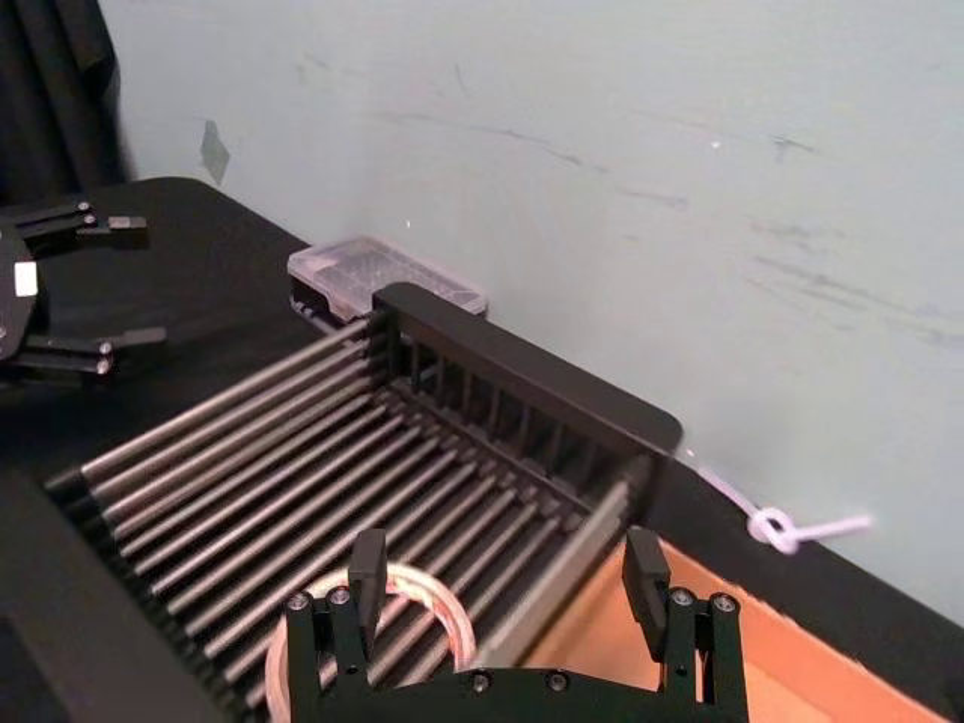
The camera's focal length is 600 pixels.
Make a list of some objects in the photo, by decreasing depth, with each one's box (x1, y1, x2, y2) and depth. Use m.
1. clear plastic box: [288, 238, 487, 322]; 0.485 m
2. black metal rack: [45, 285, 681, 715]; 0.380 m
3. white knotted tie: [694, 465, 872, 554]; 0.366 m
4. orange cardboard box: [527, 542, 943, 723]; 0.285 m

